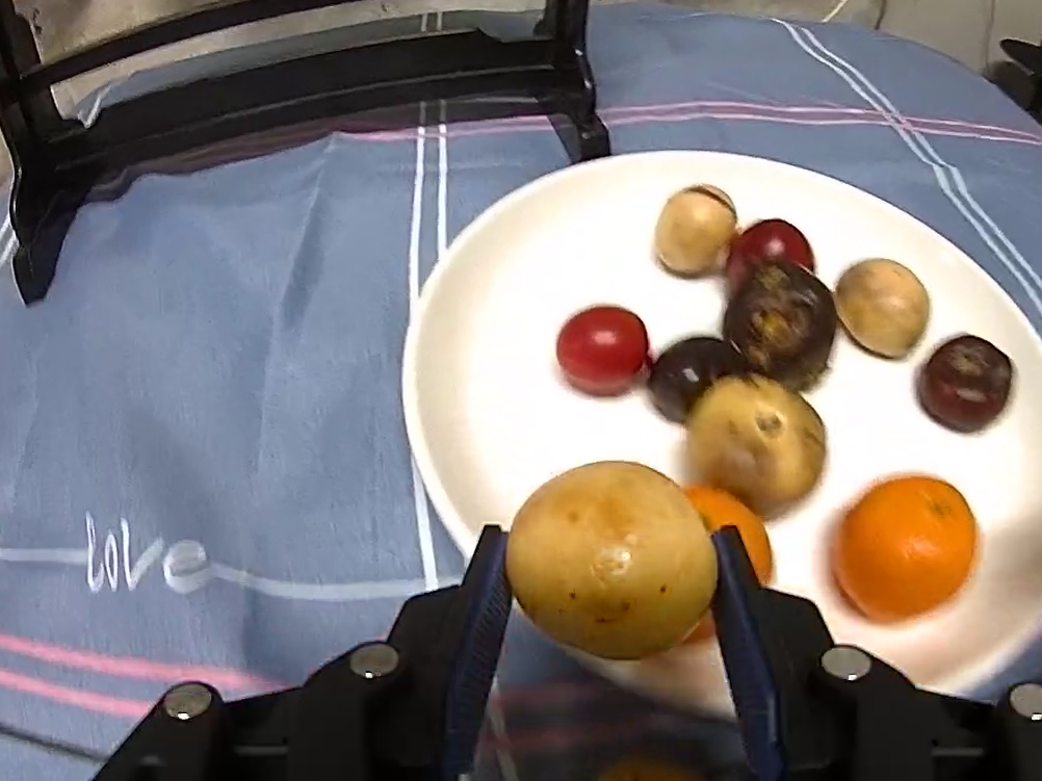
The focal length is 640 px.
Q: Range to the white plate?
A: The distance between the lens and the white plate is 24.3cm.
Q: How wide does the tan round fruit measure?
A: To fit around the tan round fruit, the fingers should spread 3.4cm.
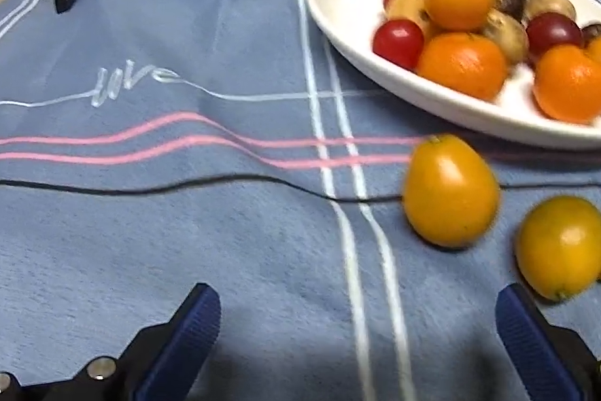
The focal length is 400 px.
Q: Range to the bigger round yellow fruit near (x=561, y=248)?
A: The distance between the lens and the bigger round yellow fruit near (x=561, y=248) is 12.7cm.
Q: How wide does the yellow-orange fruit near (x=450, y=192) measure?
A: To fit around the yellow-orange fruit near (x=450, y=192), the fingers should spread 3.9cm.
